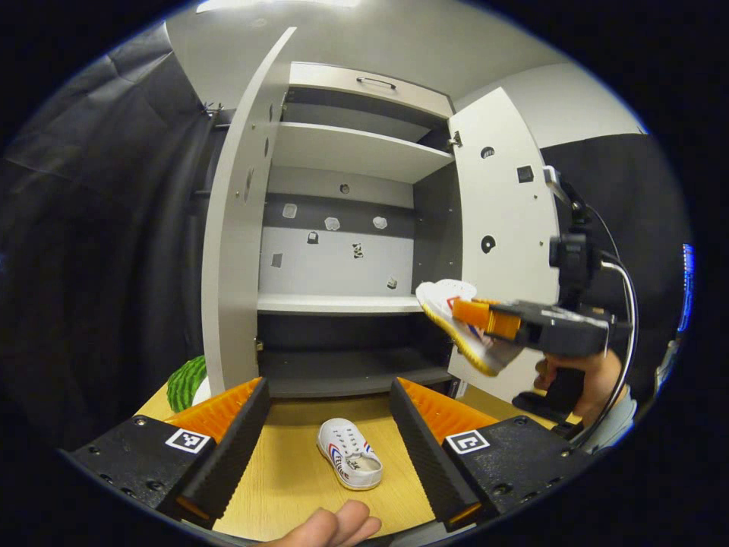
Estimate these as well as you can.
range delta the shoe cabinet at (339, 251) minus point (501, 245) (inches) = 11.2
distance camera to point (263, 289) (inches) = 24.8
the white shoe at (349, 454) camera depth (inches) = 11.6
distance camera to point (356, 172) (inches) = 27.9
